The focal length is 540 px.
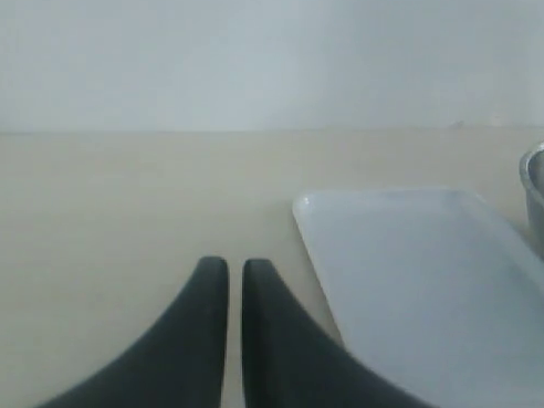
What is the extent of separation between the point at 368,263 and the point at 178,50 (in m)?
0.340

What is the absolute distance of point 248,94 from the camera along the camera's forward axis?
2.193 ft

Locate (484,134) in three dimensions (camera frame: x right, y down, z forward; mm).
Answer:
(274, -91, 717)

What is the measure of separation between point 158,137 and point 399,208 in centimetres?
30.2

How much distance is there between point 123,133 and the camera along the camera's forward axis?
66.9 cm

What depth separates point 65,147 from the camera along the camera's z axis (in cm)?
62.4

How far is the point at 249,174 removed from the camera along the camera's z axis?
592 mm

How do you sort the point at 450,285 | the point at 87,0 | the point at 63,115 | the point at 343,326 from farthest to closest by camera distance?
1. the point at 63,115
2. the point at 87,0
3. the point at 450,285
4. the point at 343,326

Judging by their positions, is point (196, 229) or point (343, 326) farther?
point (196, 229)

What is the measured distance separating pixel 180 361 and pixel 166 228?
16.83 inches

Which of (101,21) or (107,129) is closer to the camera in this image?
(101,21)

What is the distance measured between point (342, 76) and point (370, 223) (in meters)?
0.237

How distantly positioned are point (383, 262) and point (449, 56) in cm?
33.7

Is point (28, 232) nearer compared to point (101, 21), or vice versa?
point (28, 232)

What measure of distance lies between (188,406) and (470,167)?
0.620m

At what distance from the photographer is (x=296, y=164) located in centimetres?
61.9

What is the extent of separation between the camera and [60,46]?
60.7 centimetres

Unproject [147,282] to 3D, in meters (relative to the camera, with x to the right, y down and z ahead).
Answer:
(-0.098, 0.062, 0.428)

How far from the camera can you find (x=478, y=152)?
669 mm

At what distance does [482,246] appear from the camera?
49.8 cm

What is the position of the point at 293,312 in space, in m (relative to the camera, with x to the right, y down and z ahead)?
(0.004, 0.018, 0.093)

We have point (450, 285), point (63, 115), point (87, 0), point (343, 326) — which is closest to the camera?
point (343, 326)

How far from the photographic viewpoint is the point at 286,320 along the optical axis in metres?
0.090
